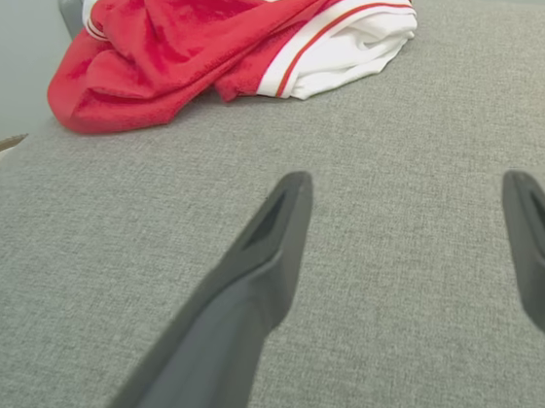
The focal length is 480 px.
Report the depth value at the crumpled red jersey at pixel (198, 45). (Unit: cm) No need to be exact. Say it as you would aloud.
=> Thirty-two centimetres
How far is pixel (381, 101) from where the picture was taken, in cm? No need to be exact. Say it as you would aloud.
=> Thirty centimetres
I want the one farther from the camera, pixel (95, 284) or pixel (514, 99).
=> Pixel (514, 99)
